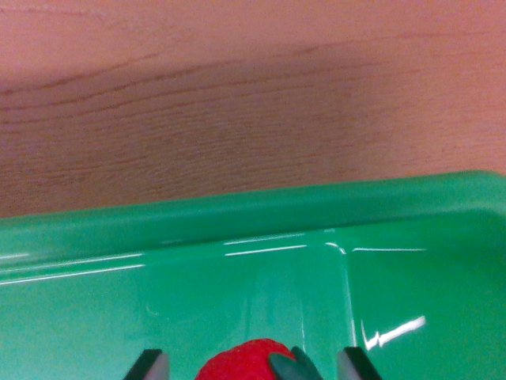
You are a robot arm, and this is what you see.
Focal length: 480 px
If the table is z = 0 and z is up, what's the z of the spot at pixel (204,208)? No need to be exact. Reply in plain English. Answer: It's 13 cm up.
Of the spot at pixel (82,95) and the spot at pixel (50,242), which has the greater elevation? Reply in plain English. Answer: It's the spot at pixel (50,242).
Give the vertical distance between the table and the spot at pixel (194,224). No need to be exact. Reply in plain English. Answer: Its height is 13 cm.
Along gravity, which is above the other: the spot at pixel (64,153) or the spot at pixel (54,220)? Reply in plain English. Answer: The spot at pixel (54,220) is higher.
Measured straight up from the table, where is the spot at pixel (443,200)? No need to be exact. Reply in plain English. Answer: Its height is 13 cm.
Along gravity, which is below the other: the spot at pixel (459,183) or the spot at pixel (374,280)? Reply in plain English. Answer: It's the spot at pixel (374,280).
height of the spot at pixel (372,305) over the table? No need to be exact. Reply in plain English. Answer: Its height is 2 cm.
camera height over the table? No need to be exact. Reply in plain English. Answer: It's 27 cm up.
